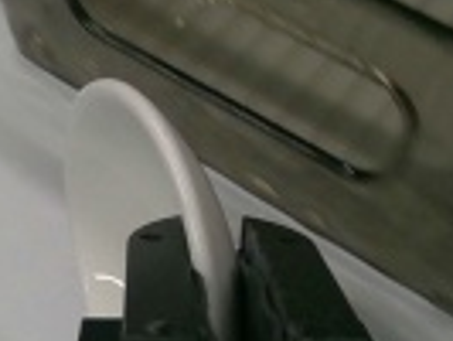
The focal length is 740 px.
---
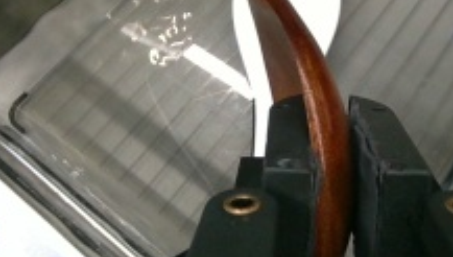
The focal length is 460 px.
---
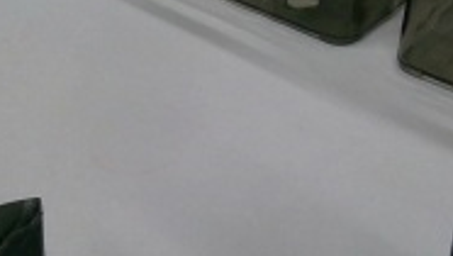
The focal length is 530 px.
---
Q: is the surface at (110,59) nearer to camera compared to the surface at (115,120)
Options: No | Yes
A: No
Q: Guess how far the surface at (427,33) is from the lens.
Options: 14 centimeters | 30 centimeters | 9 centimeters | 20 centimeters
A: 20 centimeters
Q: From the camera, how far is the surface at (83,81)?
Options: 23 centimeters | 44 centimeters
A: 23 centimeters
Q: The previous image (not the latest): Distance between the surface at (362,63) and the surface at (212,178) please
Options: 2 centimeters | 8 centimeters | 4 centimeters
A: 8 centimeters
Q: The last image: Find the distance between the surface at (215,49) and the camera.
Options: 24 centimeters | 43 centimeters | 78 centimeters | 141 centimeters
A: 24 centimeters
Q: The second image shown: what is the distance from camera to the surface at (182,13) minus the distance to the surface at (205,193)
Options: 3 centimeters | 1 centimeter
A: 3 centimeters
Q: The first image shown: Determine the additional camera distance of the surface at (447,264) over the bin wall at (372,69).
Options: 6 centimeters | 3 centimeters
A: 3 centimeters
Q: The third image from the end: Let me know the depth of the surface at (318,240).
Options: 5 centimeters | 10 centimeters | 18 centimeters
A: 18 centimeters
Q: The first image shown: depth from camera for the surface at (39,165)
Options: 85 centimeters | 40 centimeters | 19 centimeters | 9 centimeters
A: 19 centimeters
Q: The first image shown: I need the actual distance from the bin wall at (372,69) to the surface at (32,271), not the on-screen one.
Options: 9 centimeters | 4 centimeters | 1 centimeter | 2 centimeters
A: 9 centimeters
